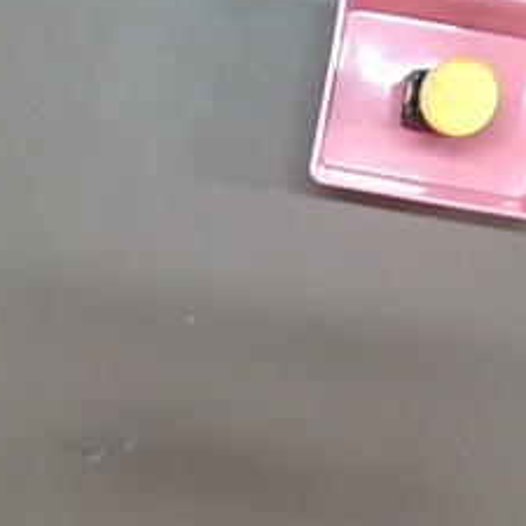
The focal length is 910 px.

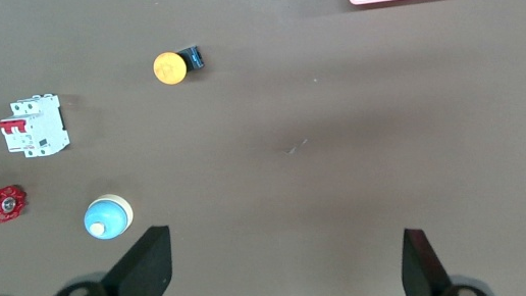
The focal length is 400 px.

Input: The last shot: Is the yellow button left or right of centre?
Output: left
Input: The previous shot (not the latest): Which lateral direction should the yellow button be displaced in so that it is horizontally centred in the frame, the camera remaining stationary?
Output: left
